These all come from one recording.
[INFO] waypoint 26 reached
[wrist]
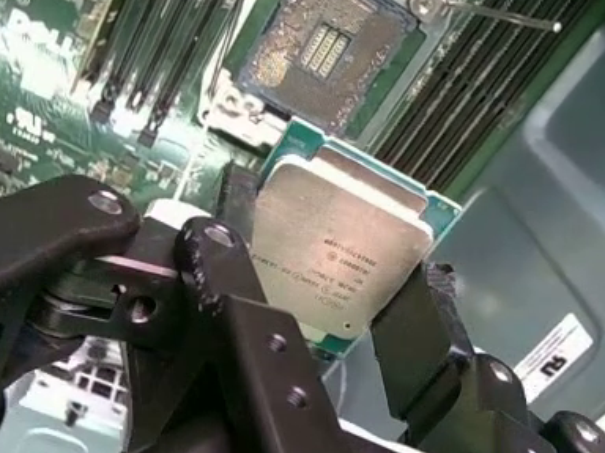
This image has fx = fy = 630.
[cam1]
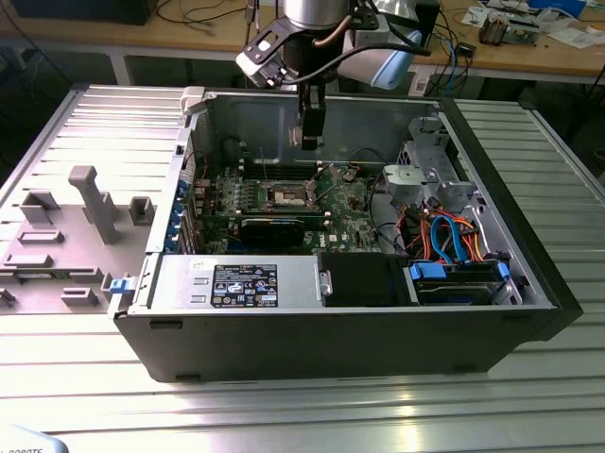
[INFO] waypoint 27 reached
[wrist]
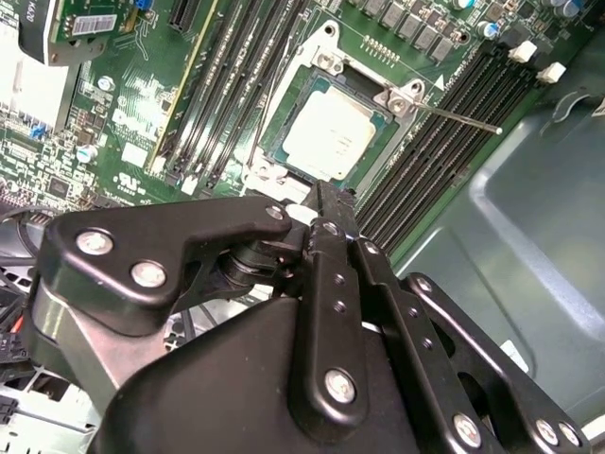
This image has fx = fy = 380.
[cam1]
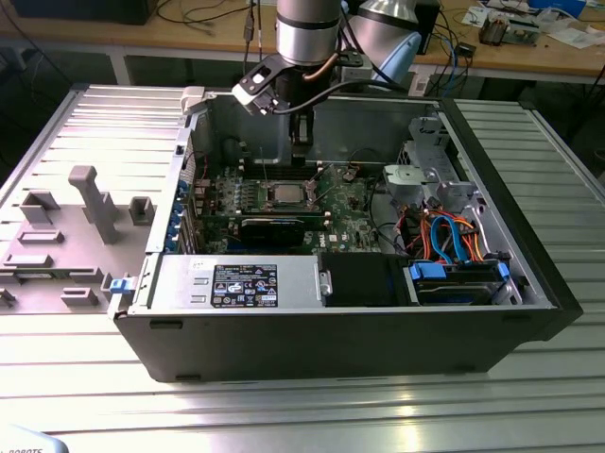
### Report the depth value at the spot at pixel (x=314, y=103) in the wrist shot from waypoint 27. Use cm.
20.2 cm

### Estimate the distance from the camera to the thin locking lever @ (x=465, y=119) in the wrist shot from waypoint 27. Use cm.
16.0 cm

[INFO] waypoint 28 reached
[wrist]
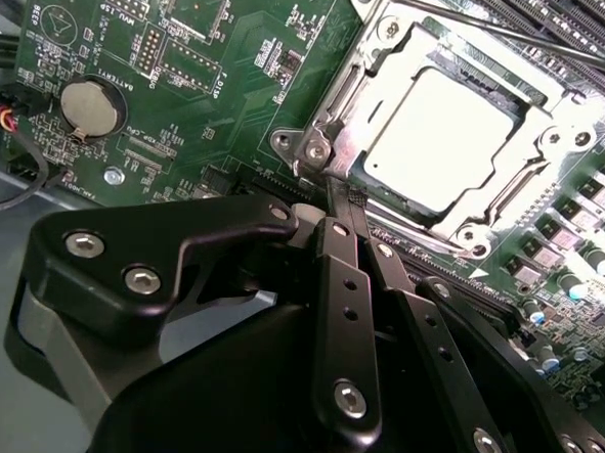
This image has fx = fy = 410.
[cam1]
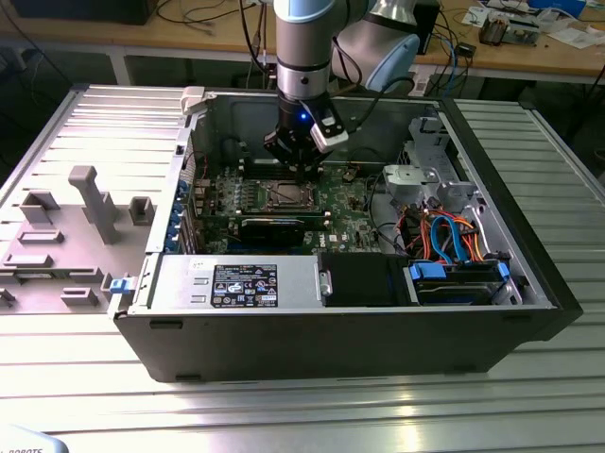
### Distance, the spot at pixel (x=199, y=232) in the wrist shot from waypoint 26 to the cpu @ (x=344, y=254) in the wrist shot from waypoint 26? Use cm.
4.6 cm

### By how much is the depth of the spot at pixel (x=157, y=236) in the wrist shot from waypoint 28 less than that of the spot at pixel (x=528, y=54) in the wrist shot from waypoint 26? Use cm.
18.1 cm

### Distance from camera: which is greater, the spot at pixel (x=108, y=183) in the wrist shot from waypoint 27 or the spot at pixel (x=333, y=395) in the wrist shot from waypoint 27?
the spot at pixel (x=108, y=183) in the wrist shot from waypoint 27

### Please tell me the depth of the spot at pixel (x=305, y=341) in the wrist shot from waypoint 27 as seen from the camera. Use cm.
7.1 cm

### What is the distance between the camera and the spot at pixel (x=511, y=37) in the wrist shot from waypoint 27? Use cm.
17.5 cm

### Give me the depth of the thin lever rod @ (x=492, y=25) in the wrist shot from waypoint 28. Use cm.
12.8 cm

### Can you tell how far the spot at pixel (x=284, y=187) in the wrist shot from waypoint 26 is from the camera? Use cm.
13.8 cm

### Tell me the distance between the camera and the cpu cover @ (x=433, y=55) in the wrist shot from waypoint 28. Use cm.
13.1 cm

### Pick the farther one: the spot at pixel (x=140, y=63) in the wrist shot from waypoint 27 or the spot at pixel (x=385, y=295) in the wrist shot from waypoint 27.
the spot at pixel (x=140, y=63) in the wrist shot from waypoint 27

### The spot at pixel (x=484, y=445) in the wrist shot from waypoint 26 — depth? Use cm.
9.5 cm

